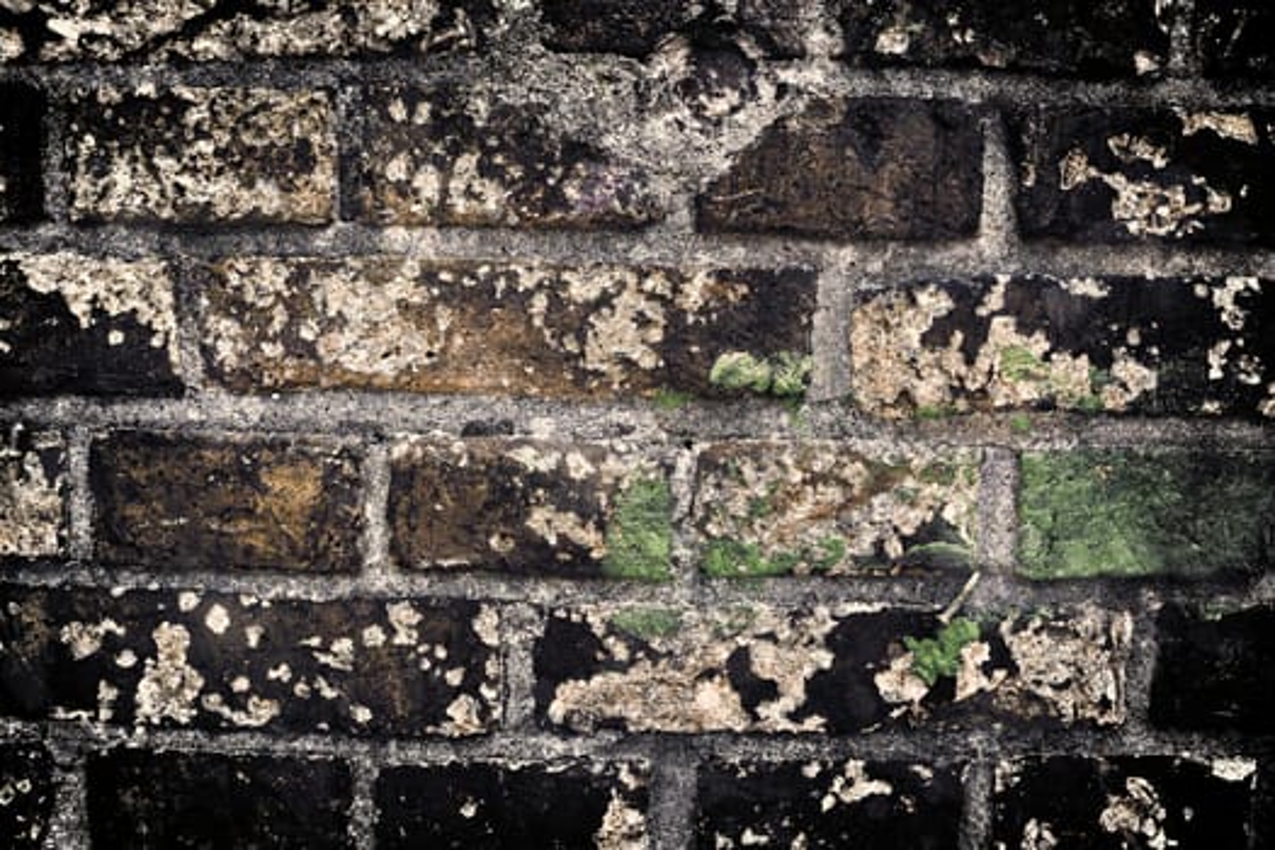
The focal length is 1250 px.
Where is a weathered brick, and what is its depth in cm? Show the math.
Position in the image: (494, 326)
Opposite edges: (202, 326), (809, 326)
Size in the image = 809 - 202 = 607 px
Real size ≈ 21.5 cm
Distance = focal length × real size / size in the image = 1250 × 21.5 / 607 = 44.3 cm
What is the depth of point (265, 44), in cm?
43.5
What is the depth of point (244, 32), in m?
0.43
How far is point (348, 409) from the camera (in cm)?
44.6
